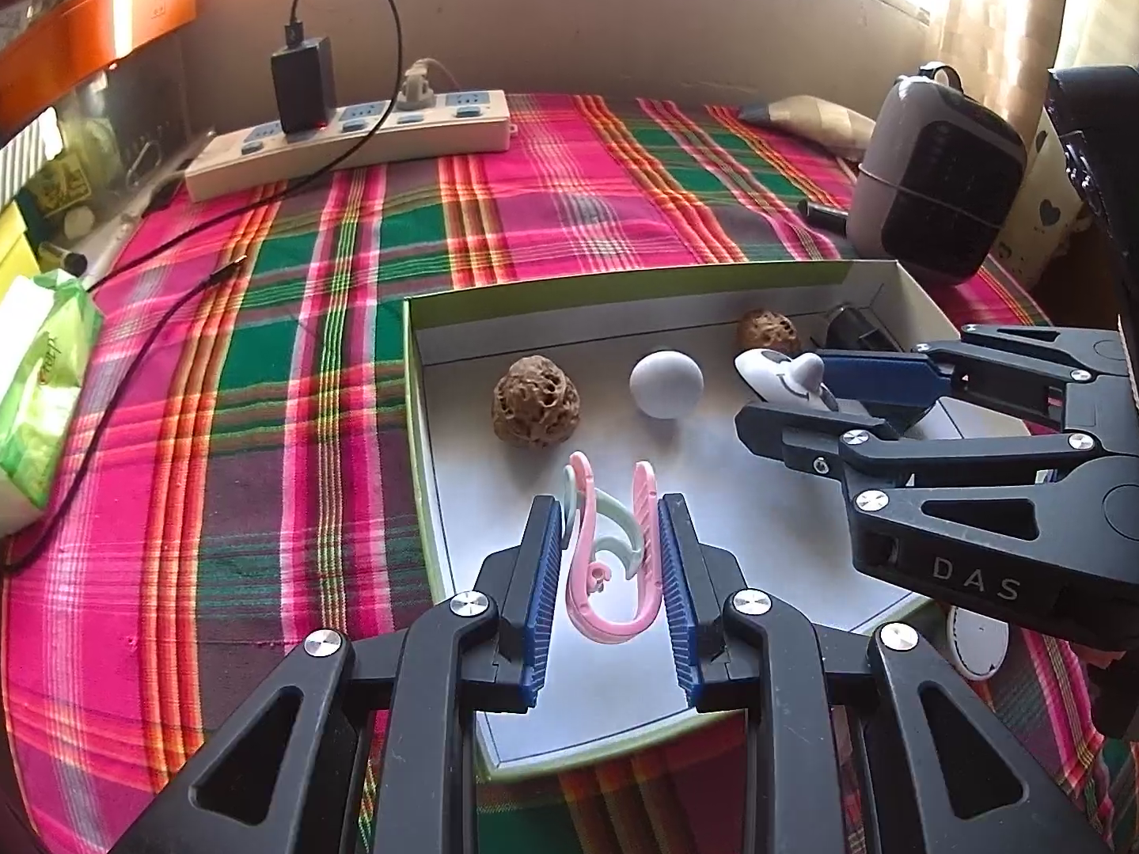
Across the image, toward the pink clip at (584, 581), which way does the plaid cloth at (289, 339) need to go? Left or right?
right

In terms of width, is the walnut at (535, 401) larger than 50 mm?
nope

In terms of the image's left and right, which way does the walnut at (535, 401) go to reach the plaid cloth at (289, 339)?
left

